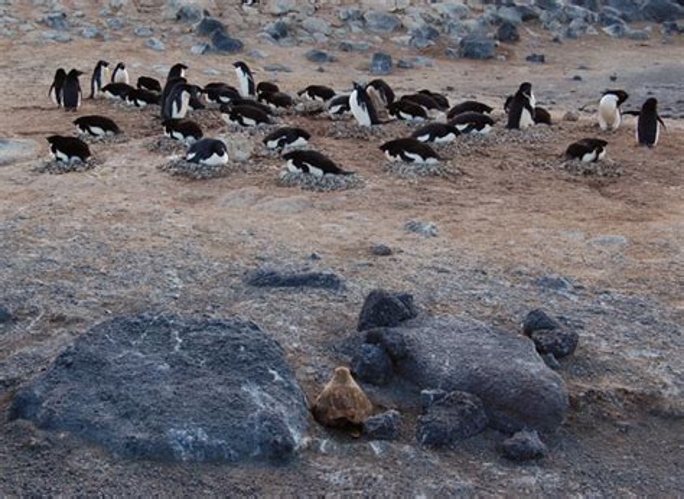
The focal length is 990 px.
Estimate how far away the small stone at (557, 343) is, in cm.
466.8
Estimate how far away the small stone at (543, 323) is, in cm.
486.7
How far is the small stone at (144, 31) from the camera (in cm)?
1517.2
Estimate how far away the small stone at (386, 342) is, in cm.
441.8
